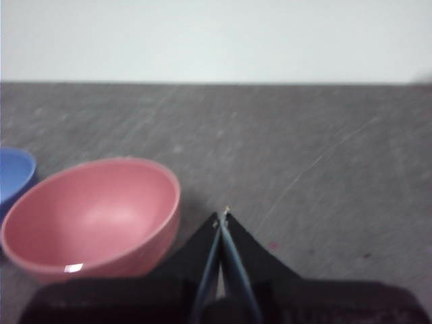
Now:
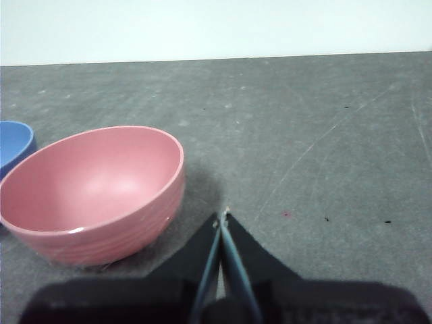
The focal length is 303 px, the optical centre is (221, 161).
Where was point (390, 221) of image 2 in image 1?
[369, 255]
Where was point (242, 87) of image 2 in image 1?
[233, 114]
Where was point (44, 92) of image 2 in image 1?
[39, 111]
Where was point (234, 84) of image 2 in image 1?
[226, 110]
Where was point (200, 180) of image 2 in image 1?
[193, 209]
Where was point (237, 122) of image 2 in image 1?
[229, 150]
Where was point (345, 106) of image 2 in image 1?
[330, 138]
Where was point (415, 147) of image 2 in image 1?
[393, 181]
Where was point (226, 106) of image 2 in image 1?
[218, 133]
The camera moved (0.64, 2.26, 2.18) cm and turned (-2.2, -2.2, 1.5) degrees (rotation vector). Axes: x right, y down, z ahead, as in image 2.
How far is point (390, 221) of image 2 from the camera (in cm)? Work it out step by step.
In image 1: (369, 255)
Lens distortion: small
With the camera's turn undone = (369, 255) rotated by (2.2, 2.2, -1.5) degrees = (384, 240)
Shift in y = 240 - 221 = 19 px
Pixels from centre = 240 - 161 = 79 px
Depth = (focal length * move down - pixels from centre * move ahead) / shift = (303 * 2.26 - 79 * 2.18) / 19 = (684.78 - 172.22) / 19 = 512.56 / 19 = 27.0 cm
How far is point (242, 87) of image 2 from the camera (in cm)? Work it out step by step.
In image 1: (233, 114)
Lens distortion: small
With the camera's turn undone = (233, 114) rotated by (2.2, 2.2, -1.5) degrees = (243, 101)
Shift in y = 101 - 87 = 14 px
Pixels from centre = 101 - 161 = -60 px
Depth = (focal length * move down - pixels from centre * move ahead) / shift = (303 * 2.26 - (-60) * 2.18) / 14 = (684.78 - (-130.8)) / 14 = 815.58 / 14 = 58.3 cm
